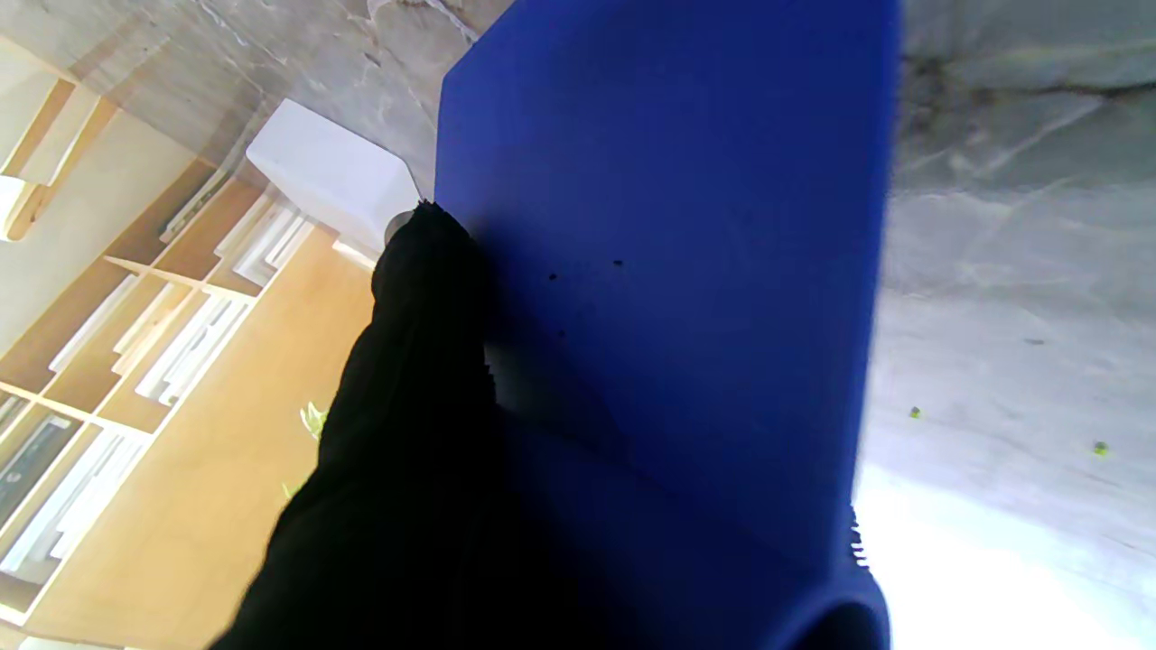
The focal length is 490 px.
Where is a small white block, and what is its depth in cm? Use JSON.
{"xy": [329, 186], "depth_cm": 19.7}
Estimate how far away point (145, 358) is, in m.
0.38
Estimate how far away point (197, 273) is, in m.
0.41
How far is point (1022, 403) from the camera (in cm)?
13.8
